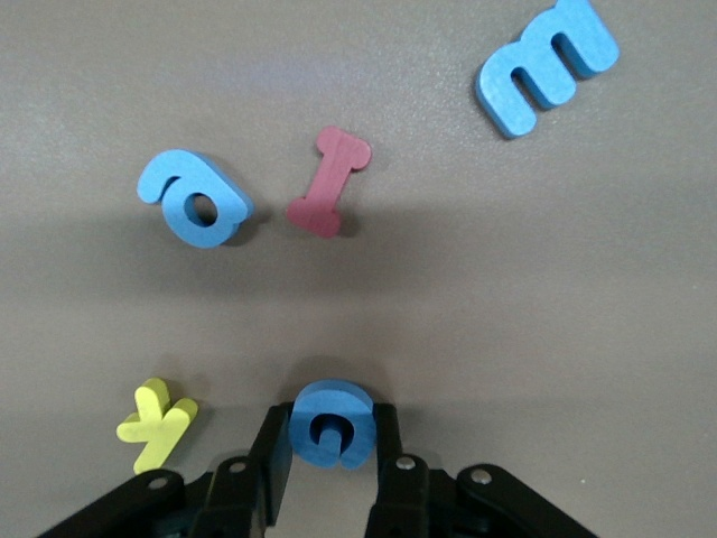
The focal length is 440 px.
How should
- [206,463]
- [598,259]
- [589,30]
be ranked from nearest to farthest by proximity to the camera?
[589,30]
[598,259]
[206,463]

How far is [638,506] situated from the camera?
0.519 feet

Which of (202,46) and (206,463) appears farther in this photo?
(206,463)

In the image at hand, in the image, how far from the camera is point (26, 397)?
16.0 centimetres

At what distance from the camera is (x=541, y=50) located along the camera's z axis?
0.120m

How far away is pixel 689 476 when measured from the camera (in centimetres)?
15.5

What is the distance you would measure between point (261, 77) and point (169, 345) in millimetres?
96

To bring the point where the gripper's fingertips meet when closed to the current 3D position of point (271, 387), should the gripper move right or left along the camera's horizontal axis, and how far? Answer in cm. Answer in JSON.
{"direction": "left", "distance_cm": 2.1}

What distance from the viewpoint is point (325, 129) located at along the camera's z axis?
12.8 centimetres

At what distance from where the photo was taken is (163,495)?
103 millimetres

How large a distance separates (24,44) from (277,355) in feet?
0.412

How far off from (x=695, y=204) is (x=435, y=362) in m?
0.096

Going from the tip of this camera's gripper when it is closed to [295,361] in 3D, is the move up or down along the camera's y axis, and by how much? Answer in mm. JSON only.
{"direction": "up", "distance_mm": 28}

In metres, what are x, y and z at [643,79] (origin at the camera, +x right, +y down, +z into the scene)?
(0.084, -0.057, 0.127)

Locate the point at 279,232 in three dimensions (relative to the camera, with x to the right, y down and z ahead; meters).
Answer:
(-0.027, -0.012, 0.142)

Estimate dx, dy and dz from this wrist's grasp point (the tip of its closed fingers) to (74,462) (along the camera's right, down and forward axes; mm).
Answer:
(-100, 14, 2)

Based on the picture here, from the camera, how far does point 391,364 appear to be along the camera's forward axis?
15.0cm

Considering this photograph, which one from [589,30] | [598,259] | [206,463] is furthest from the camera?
[206,463]

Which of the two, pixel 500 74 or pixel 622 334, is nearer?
pixel 500 74

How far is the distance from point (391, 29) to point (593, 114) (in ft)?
0.215

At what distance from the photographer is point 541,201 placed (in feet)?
0.446

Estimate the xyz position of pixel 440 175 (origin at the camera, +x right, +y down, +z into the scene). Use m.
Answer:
(0.025, -0.030, 0.136)

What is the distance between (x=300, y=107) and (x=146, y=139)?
51mm

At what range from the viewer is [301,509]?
6.51 inches

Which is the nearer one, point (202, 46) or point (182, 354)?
point (202, 46)

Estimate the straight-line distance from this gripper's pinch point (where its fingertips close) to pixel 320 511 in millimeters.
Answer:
33
